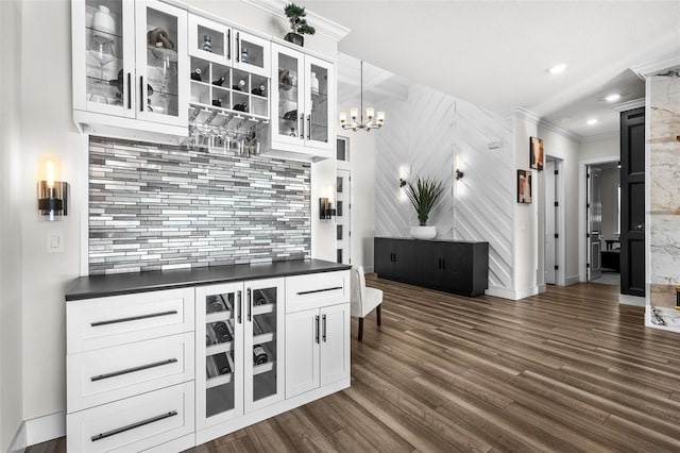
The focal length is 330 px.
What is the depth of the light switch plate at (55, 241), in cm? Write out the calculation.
Endpoints: (55, 231), (55, 252)
Real size ~ 11.8 cm
Size in the image = 252 - 231 = 21 px
Distance = focal length * real size / size in the image = 330 * 11.8 / 21 = 185.4 cm
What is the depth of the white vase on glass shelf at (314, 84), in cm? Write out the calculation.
Endpoints: (314, 72), (314, 93)
Real size ~ 16.5 cm
Size in the image = 93 - 72 = 21 px
Distance = focal length * real size / size in the image = 330 * 16.5 / 21 = 259.3 cm
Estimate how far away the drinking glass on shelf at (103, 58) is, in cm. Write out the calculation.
Endpoints: (101, 37), (101, 79)
Real size ~ 23.0 cm
Size in the image = 79 - 37 = 42 px
Distance = focal length * real size / size in the image = 330 * 23.0 / 42 = 180.7 cm
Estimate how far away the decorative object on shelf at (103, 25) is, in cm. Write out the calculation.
Endpoints: (104, 5), (104, 39)
Real size ~ 18.3 cm
Size in the image = 39 - 5 = 34 px
Distance = focal length * real size / size in the image = 330 * 18.3 / 34 = 177.6 cm
